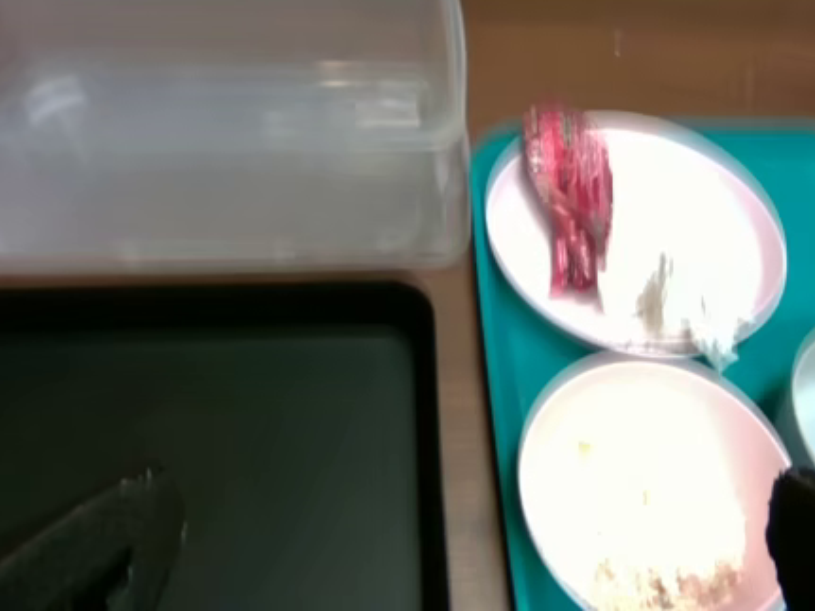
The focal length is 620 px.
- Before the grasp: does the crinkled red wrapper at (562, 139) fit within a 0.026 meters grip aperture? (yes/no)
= No
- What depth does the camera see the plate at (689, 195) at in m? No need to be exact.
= 0.42
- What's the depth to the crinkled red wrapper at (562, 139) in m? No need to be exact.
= 0.40
